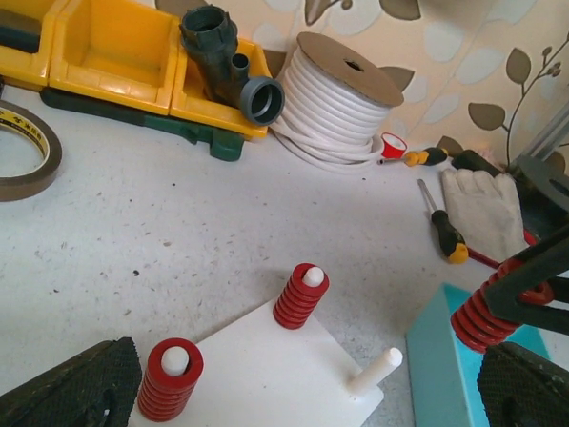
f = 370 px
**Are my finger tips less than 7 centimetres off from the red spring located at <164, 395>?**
No.

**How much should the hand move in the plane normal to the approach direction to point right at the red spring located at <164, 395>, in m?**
The in-plane displacement from the gripper axis to the red spring located at <164, 395> amounts to 0.080 metres left and 0.092 metres down.

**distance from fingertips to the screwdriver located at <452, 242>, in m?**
The screwdriver located at <452, 242> sits 0.441 metres from the gripper's fingertips.

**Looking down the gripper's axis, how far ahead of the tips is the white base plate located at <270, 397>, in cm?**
Counting only the direction the gripper points, the white base plate located at <270, 397> is ahead of the jaw tips by 11.5 centimetres.

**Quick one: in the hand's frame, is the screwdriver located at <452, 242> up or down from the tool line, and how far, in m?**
The TCP, moving up or down in gripper coordinates to center on the screwdriver located at <452, 242>, needs to go 0.152 metres down.

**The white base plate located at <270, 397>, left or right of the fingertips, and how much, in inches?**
Compared with the fingertips, the white base plate located at <270, 397> sits off to the side by 1.2 inches left.

